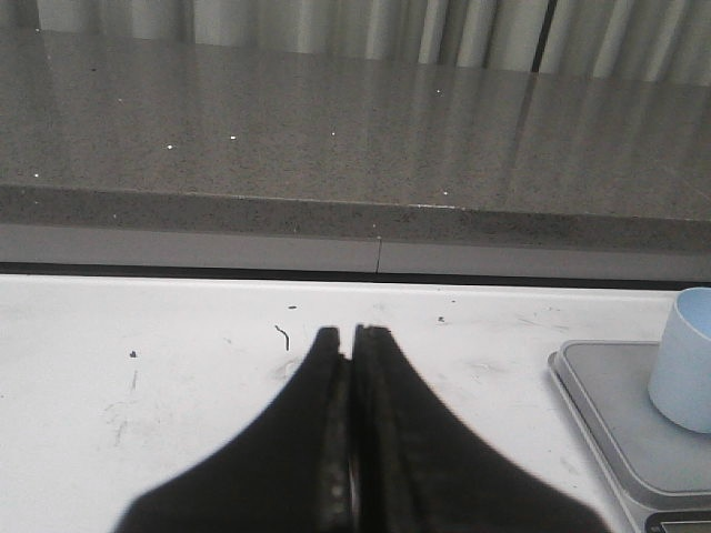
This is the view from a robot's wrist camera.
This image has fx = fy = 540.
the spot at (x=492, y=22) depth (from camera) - 42.3 in.
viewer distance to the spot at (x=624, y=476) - 14.2 in.
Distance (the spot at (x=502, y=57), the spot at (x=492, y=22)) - 2.7 in.
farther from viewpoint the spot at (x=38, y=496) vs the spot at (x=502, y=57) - The spot at (x=502, y=57).
